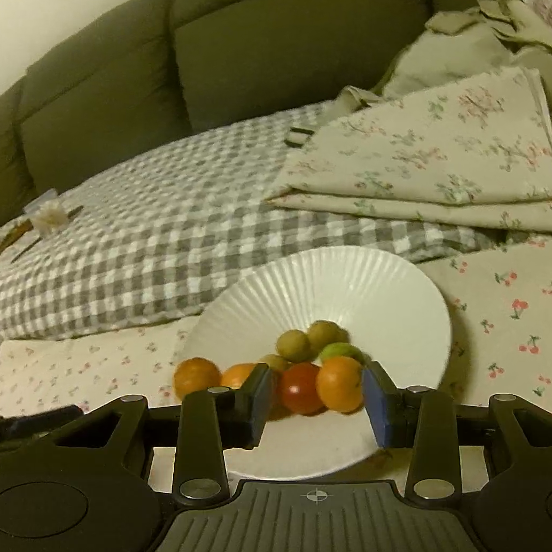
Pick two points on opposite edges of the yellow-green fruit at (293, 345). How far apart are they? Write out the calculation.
Actual span ≈ 2.7 cm
Endpoints: (276, 349), (309, 343)
Span in the image = sqrt((309 - 276)^2 + (349 - 343)^2) = 34 px
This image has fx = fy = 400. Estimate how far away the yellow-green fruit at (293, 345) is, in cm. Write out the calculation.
Distance = focal length * actual span / span in the image = 400 * 2.7 / 34 = 31.8 cm
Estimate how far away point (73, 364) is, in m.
0.421
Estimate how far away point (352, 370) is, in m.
0.250
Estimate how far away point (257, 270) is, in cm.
37.0
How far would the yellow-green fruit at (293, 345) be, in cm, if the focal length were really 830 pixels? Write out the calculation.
Distance = focal length * actual span / span in the image = 830 * 2.7 / 34 = 65.9 cm
